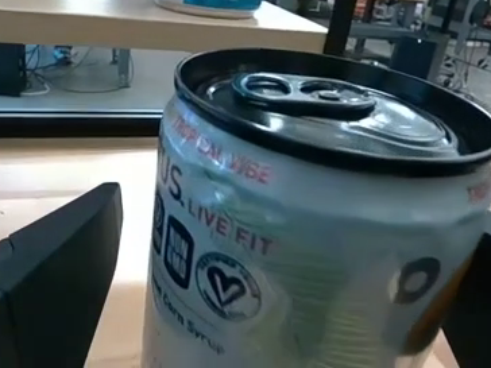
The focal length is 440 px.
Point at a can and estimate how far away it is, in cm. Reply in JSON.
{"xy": [317, 225], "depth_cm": 6.0}
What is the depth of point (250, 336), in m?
0.070
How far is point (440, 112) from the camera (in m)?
0.091
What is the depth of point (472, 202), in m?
0.065
